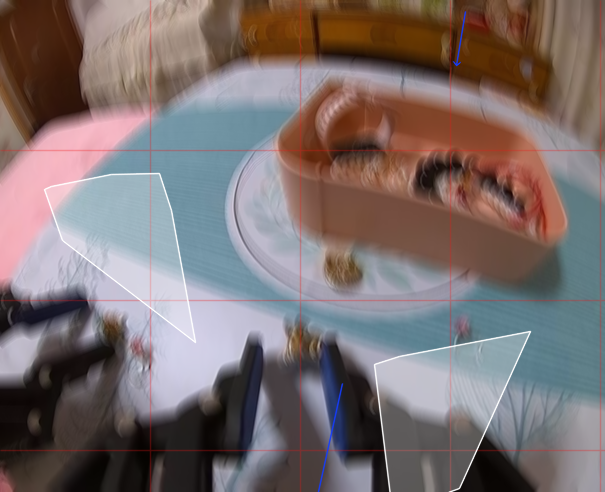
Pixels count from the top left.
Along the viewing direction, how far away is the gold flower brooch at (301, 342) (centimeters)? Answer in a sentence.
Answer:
The gold flower brooch at (301, 342) sits about 11.9 centimetres away.
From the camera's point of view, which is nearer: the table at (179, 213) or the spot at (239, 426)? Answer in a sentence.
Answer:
The spot at (239, 426) is nearer the lens.
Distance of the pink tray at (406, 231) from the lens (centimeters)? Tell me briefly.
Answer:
Close to 13.9 centimetres.
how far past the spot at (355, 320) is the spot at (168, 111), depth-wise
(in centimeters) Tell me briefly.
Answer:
Roughly 21.5 centimetres.
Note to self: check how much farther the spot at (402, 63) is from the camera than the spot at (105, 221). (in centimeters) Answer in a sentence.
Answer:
The spot at (402, 63) is farther by 59.5 centimetres.
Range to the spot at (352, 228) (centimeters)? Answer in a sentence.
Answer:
The spot at (352, 228) sits about 15.4 centimetres away.
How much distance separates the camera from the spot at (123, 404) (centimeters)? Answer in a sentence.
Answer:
I'd say 11.5 centimetres.
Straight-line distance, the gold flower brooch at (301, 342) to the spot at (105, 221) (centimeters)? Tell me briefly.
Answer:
About 21.1 centimetres, straight-line.
